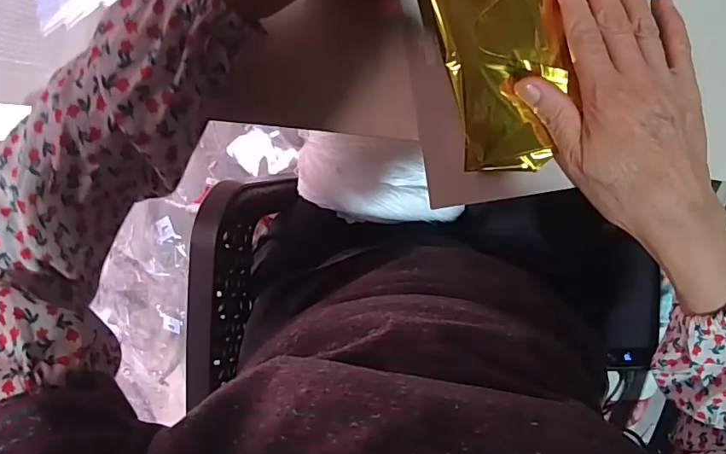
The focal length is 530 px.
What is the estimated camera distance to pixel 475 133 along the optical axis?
0.898 ft

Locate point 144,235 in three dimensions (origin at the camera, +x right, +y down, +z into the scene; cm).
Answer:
(-56.0, 2.9, 125.8)

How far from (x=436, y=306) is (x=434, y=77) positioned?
17.4cm

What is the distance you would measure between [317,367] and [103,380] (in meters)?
0.12

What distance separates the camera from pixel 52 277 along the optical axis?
24.9 cm

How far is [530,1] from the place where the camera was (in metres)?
0.26

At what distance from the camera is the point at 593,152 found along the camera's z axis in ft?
0.82

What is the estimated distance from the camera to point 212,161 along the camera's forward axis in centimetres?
117.4

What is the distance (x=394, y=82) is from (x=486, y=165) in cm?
7.1

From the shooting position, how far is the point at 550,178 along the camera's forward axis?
0.935 ft

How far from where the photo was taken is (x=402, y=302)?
38.9 cm

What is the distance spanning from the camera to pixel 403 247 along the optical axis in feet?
1.54

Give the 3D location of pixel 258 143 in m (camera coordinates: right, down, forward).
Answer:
(-0.233, -0.180, 1.130)

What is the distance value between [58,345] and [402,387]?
7.39 inches

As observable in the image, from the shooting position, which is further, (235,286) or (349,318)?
(235,286)

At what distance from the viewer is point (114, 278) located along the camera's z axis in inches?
51.13

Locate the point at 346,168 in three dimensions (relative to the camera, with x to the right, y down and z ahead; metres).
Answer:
(-0.015, -0.054, 0.479)

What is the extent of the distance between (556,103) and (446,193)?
8.1 centimetres

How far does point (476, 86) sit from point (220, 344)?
36.2cm
